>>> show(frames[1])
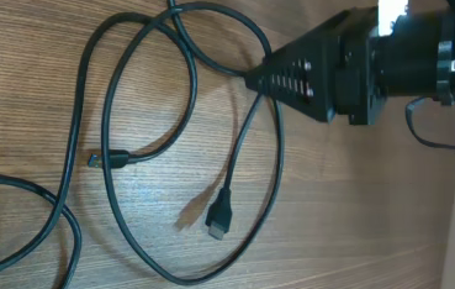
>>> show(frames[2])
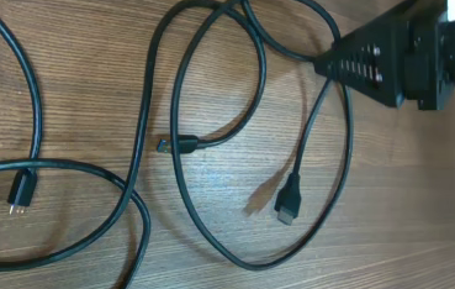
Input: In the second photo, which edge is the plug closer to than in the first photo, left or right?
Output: right
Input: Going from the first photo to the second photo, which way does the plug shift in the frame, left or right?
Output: right
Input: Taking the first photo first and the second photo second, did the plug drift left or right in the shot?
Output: right
